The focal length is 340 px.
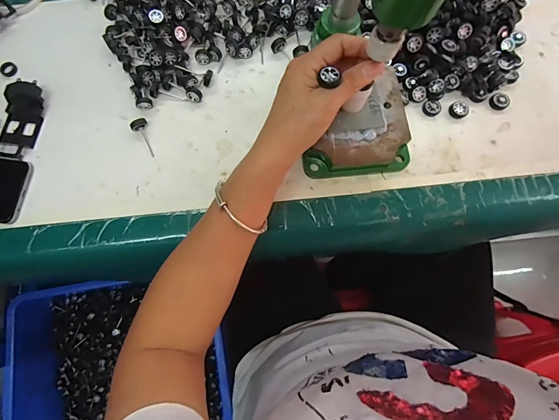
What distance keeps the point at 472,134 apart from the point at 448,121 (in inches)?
1.15

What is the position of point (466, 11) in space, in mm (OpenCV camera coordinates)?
(222, -239, 414)

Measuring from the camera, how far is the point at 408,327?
1.575ft

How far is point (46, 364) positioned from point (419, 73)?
3.291 ft

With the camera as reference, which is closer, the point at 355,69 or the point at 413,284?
the point at 355,69

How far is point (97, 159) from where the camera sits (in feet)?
1.264

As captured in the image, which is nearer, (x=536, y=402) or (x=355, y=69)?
(x=536, y=402)

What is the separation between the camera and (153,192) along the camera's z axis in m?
0.380

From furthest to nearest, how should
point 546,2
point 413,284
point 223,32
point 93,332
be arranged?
point 93,332
point 413,284
point 546,2
point 223,32

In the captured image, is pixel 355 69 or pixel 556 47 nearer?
pixel 355 69

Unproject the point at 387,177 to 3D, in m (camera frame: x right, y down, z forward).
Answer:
(0.120, -0.039, 0.402)

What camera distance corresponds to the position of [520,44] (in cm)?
43.0

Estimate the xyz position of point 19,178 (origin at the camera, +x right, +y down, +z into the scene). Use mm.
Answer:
(-303, -37, 368)

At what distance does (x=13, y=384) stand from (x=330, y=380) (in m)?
0.805

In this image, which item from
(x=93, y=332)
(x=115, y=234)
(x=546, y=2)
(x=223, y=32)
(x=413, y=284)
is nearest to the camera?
(x=115, y=234)

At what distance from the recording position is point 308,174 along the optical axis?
39.3 cm

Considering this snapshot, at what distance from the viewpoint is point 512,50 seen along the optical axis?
423mm

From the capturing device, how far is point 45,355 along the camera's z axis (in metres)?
0.826

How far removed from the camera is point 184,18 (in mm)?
402

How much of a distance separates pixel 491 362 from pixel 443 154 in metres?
0.215

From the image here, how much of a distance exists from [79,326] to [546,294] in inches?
55.91

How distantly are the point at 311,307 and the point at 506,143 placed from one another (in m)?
0.385

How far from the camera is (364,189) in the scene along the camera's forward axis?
39.5cm
